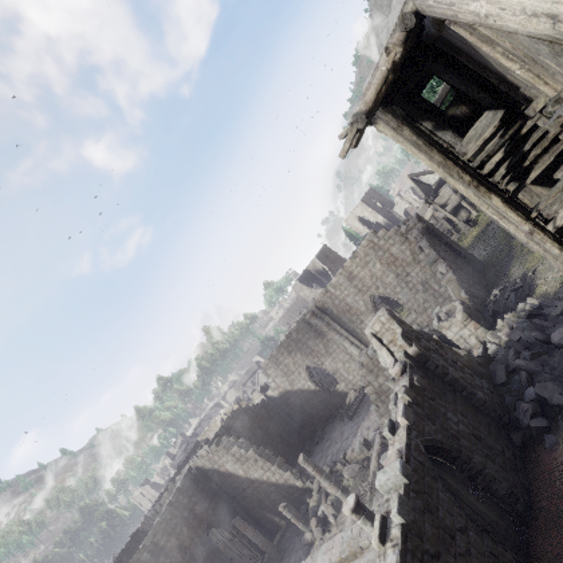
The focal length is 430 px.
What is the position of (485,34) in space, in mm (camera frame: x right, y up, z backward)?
(3392, 4145, -7126)

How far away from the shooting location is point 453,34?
8.55 meters

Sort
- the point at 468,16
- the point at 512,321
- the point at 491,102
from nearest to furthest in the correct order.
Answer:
1. the point at 468,16
2. the point at 491,102
3. the point at 512,321

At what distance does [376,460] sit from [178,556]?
13.2 metres

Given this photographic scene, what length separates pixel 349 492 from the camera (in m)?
22.2

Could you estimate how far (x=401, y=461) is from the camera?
10.3 metres

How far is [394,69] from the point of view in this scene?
8182 millimetres

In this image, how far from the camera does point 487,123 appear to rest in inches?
469

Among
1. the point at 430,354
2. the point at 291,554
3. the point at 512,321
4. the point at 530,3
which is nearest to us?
the point at 530,3

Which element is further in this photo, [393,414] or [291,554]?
[291,554]

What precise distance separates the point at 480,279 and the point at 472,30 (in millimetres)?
21838

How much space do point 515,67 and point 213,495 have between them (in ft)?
95.8

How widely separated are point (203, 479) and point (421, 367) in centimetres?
2044

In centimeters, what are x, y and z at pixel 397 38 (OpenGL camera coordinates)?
(217, 460, -793)

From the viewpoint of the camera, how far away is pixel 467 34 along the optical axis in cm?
748

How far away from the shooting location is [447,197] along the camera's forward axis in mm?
40232

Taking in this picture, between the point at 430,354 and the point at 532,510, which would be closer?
the point at 532,510

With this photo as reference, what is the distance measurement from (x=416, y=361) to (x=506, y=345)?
5.26 meters

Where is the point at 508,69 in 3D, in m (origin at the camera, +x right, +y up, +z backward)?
(4.39, 4.15, -8.37)

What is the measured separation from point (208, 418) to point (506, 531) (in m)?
69.2

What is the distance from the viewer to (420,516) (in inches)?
377

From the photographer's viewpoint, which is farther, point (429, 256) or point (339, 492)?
point (429, 256)

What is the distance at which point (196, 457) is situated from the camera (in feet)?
95.5
